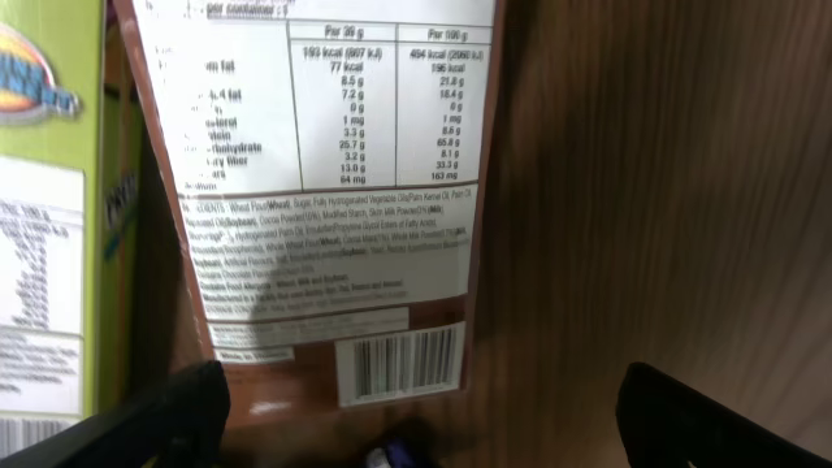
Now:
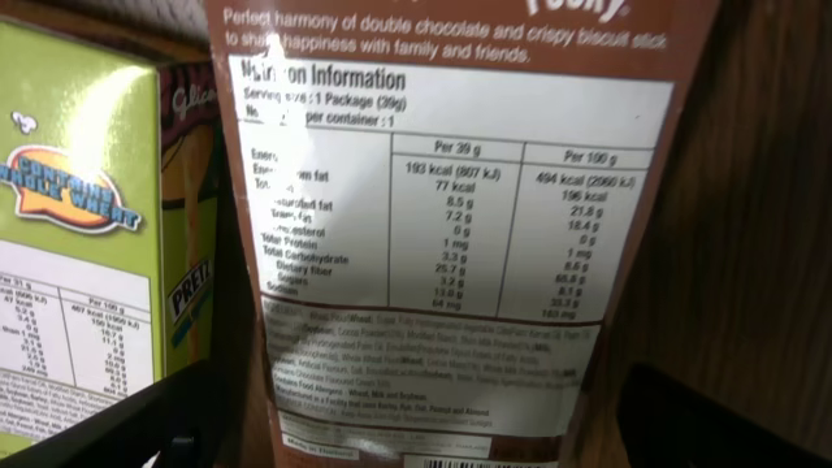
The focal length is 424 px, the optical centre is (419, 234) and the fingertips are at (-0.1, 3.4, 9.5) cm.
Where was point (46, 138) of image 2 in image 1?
out of view
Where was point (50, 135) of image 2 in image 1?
out of view
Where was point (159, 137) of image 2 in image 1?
[103, 6]
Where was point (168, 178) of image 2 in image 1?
[110, 59]
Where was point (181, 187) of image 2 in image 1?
[118, 76]
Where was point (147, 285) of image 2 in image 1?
[81, 181]
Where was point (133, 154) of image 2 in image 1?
[70, 22]
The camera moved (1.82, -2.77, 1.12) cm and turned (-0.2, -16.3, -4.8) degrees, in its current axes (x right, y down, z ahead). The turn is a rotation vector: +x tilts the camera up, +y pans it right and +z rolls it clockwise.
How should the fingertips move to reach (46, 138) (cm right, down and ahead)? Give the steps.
In image 1: out of view, so can't triangulate
Depth by eye ≈ 7.8 cm
Right of the camera = (x − centre x) × depth ÷ focal length = (46 − 419) × 7.8 ÷ 424 = -6.9 cm
Down from the camera = (y − centre y) × depth ÷ focal length = (138 − 234) × 7.8 ÷ 424 = -1.8 cm
Offset = (right, down, depth) − fingertips = (-6.9, -1.8, 7.8) − (-0.1, 3.4, 9.5) = (-6.8, -5.2, -1.7) cm
If I closed now, would that point be between the fingertips? no
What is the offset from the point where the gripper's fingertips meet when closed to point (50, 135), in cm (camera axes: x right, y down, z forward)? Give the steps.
In image 1: out of view, so can't triangulate
Depth by eye ≈ 7.8 cm
Right of the camera = (x − centre x) × depth ÷ focal length = (50 − 419) × 7.8 ÷ 424 = -6.8 cm
Down from the camera = (y − centre y) × depth ÷ focal length = (135 − 234) × 7.8 ÷ 424 = -1.8 cm
Offset = (right, down, depth) − fingertips = (-6.8, -1.8, 7.8) − (-0.1, 3.4, 9.5) = (-6.7, -5.2, -1.7) cm
If I closed now, would that point be between the fingertips? no
